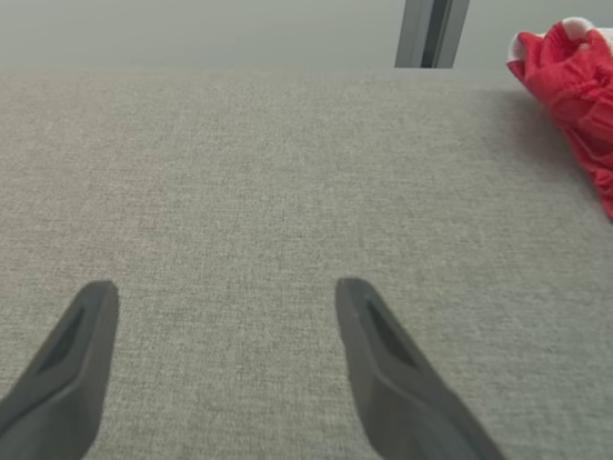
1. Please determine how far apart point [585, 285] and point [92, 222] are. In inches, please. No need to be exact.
Roughly 7 in
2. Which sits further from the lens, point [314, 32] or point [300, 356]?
Point [314, 32]
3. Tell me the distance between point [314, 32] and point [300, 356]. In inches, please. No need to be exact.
Roughly 21 in
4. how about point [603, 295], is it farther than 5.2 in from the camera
Yes
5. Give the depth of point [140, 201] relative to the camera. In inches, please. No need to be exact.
Roughly 9 in
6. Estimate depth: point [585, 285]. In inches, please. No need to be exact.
Roughly 8 in
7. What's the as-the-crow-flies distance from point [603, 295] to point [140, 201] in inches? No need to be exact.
Roughly 7 in
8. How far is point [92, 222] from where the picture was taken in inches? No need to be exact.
Roughly 9 in
